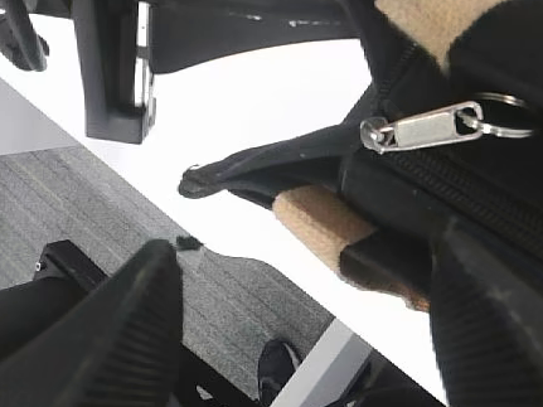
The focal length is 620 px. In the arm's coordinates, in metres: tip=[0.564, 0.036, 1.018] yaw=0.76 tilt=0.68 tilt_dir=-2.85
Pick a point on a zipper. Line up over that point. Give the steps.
Zipper: pixel (513, 222)
Going straight down, the gripper lands at: (423, 227)
Offset right in the picture ~ 0.023 m
Offset up in the picture ~ 0.003 m
Picture right, in the arm's axes = (cos(yaw), sin(yaw)) = (cos(0.76), sin(0.76)) = (0.725, 0.689)
Picture up, in the arm's axes = (-sin(yaw), cos(yaw)) = (-0.689, 0.725)
Move = offset right * picture right + offset up * picture up = 0.023 * (0.725, 0.689) + 0.003 * (-0.689, 0.725) = (0.015, 0.018) m
Target = tip + move = (0.564, 0.036) + (0.015, 0.018) = (0.579, 0.054) m
Length of the move = sqrt(0.015**2 + 0.018**2) = 0.023 m
Lined up to begin with (within 0.02 m)? 0.023 >= 0.02, so no
